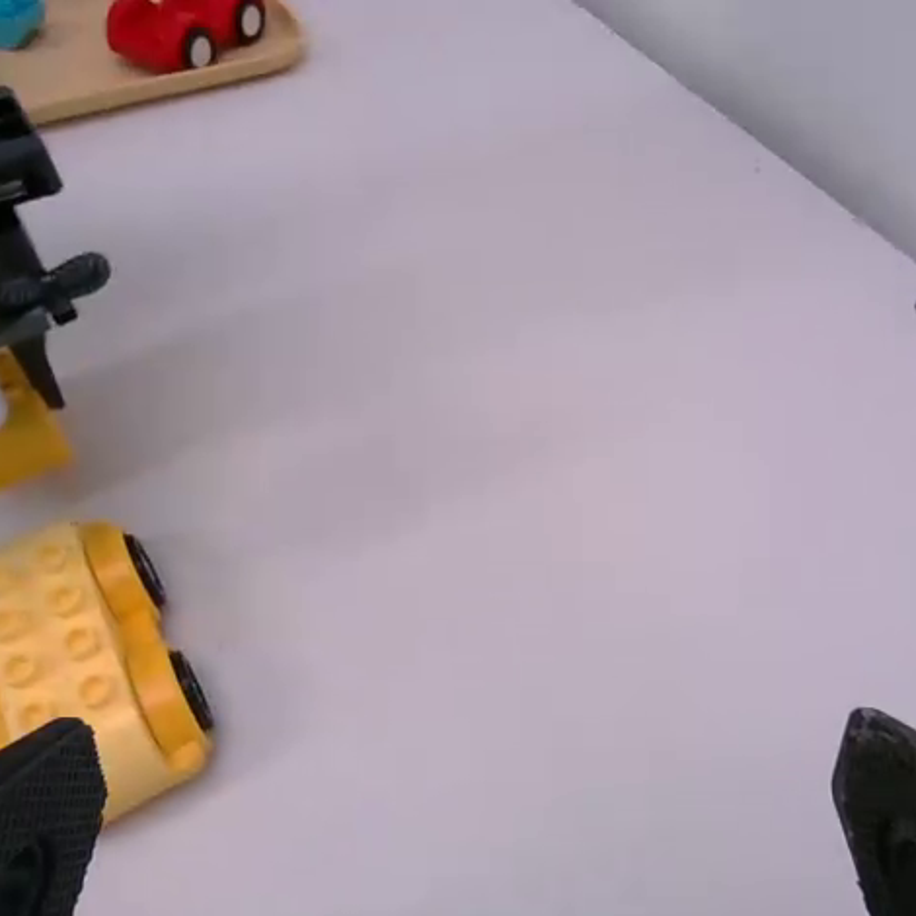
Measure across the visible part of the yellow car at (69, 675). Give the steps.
Actual size ≈ 8.8 cm
Edges: (18, 540), (122, 811)
Size in the image = √((122 - 18)² + (811 - 540)²) = 290 px
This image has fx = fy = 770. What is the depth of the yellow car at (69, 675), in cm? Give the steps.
Distance from the camera = focal length · actual size / size in the image = 770 · 8.8 / 290 = 23.4 cm
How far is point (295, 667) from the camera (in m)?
0.256
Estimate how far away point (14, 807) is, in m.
0.078
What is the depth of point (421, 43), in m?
0.502
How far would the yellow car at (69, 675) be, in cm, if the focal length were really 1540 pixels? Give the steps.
Distance from the camera = focal length · actual size / size in the image = 1540 · 8.8 / 290 = 46.7 cm
